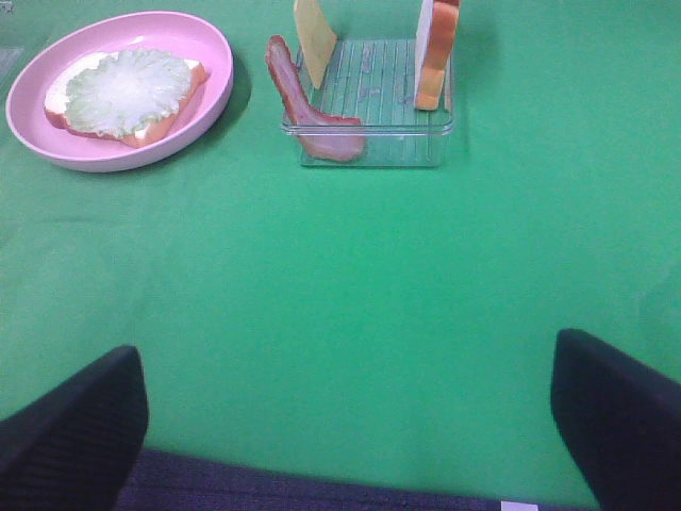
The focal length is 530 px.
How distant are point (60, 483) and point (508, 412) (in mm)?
277

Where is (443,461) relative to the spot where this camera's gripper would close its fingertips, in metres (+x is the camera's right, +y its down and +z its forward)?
(0.058, 0.096, 0.183)

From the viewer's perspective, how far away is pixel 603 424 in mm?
101

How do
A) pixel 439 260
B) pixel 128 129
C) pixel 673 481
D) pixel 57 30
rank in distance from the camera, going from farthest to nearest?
pixel 57 30
pixel 128 129
pixel 439 260
pixel 673 481

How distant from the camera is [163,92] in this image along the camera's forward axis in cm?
47.7

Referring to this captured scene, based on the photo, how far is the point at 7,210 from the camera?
44.9cm

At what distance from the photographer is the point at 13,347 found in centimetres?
37.4

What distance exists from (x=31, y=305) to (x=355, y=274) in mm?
238

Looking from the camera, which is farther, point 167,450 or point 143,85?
point 143,85

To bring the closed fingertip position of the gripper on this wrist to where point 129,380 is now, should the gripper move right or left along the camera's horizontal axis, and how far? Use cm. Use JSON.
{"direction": "left", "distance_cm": 4.4}

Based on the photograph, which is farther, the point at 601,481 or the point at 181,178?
the point at 181,178

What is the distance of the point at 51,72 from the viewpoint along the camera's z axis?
0.526 metres

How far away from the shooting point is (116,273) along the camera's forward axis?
15.81 inches

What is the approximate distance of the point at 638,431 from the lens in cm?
9.0

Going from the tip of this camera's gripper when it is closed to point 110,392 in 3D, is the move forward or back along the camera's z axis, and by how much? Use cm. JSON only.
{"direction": "back", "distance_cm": 1.8}

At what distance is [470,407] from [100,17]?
1.875ft

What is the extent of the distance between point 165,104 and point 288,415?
292 mm

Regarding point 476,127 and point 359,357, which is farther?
point 476,127

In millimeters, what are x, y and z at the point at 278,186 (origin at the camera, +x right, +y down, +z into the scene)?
(-51, -41, 435)

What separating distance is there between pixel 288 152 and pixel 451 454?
0.884ft

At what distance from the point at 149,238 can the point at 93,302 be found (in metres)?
0.062

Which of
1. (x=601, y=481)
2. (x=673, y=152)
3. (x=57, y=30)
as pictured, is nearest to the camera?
(x=601, y=481)

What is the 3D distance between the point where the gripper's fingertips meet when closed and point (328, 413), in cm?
21.9

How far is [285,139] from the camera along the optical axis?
0.465 metres

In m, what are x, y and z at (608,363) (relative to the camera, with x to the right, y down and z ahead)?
(0.049, 0.023, 0.099)

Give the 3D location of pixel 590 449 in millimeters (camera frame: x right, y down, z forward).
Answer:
(49, 42, 106)

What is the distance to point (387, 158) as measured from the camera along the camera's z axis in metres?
0.426
